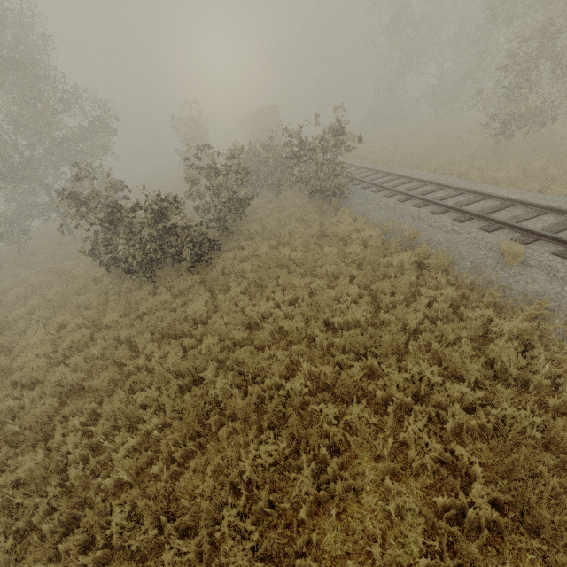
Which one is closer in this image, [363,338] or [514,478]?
[514,478]

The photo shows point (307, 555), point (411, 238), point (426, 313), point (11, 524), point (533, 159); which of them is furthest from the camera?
point (533, 159)

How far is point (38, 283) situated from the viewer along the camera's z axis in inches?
556

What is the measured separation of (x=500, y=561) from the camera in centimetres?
301

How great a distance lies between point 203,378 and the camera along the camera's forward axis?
6852mm

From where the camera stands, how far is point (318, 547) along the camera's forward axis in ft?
12.5

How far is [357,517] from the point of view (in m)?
3.98

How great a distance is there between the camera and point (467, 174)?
45.3 ft

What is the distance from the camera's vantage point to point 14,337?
9.63 m

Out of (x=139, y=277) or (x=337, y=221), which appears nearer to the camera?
(x=139, y=277)

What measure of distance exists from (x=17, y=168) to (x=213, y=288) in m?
15.9

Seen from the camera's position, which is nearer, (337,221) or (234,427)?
(234,427)

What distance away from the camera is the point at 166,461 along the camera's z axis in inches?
201

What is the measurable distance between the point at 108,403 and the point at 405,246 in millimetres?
9397

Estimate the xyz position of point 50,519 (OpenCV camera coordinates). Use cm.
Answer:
(-369, 373, 448)

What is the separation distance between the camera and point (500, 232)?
815cm

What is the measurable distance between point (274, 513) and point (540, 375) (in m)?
4.97

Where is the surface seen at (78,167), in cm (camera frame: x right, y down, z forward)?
(-754, -425, 1042)

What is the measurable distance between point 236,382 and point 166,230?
20.8 ft

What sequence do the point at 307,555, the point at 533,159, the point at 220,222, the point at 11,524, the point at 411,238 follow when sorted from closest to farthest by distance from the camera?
1. the point at 307,555
2. the point at 11,524
3. the point at 411,238
4. the point at 220,222
5. the point at 533,159

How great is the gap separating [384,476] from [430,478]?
646 mm

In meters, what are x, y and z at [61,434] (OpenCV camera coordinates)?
(-4.78, 3.25, 6.10)
